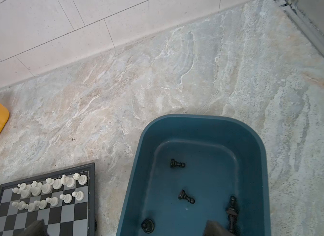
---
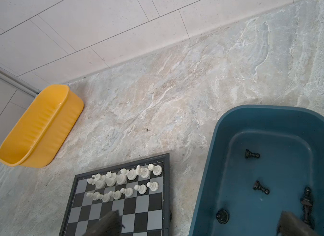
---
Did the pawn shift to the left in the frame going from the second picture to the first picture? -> yes
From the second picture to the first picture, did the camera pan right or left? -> right
